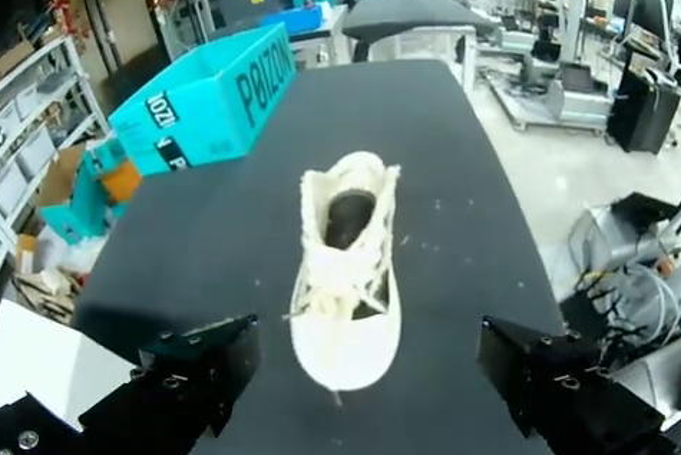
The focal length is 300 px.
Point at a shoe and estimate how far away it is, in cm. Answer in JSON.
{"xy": [346, 307], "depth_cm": 22.1}
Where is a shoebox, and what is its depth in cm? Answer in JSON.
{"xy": [202, 114], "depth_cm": 42.3}
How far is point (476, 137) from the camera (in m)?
0.467
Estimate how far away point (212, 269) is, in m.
0.335
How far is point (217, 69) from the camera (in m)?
0.727
